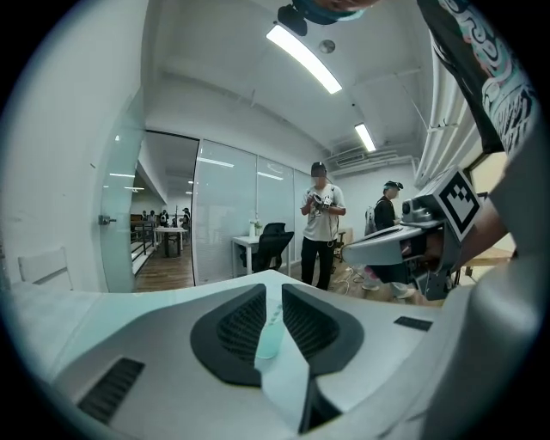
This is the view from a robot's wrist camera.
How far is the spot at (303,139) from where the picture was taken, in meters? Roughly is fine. approx. 3.48 meters
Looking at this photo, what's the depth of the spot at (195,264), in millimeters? approx. 1681 millimeters
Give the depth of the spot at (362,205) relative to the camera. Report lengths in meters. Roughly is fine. approx. 3.94 meters
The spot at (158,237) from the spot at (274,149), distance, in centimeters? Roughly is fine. approx. 418 centimeters
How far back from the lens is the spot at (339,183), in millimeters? approx. 4512 millimeters
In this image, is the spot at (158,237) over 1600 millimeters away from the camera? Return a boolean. true
